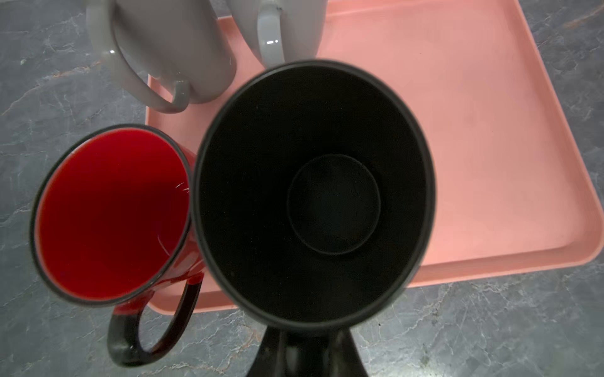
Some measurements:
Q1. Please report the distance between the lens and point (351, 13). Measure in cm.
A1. 23.0 centimetres

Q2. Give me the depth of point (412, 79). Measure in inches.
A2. 8.3 inches

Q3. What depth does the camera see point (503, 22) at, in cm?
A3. 21.8 centimetres

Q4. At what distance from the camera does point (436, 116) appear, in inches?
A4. 7.9 inches

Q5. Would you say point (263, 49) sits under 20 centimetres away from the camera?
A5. Yes

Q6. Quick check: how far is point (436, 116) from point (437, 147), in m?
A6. 0.030 metres

